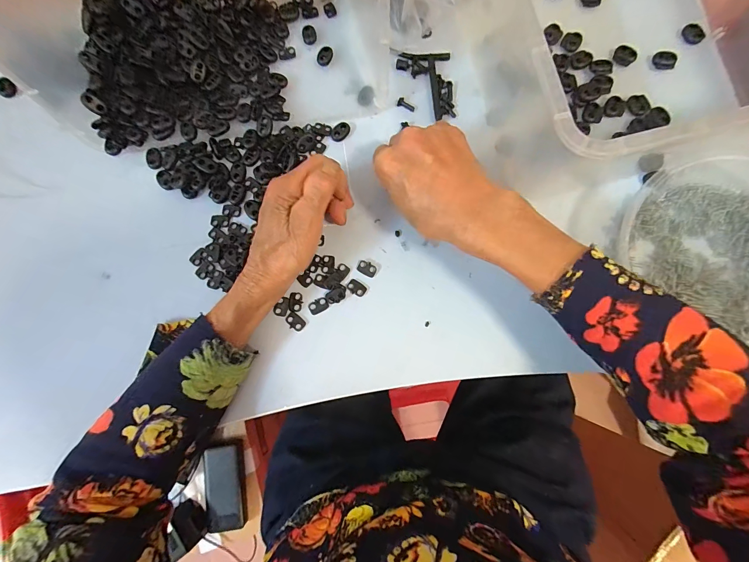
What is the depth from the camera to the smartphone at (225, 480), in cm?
65.1
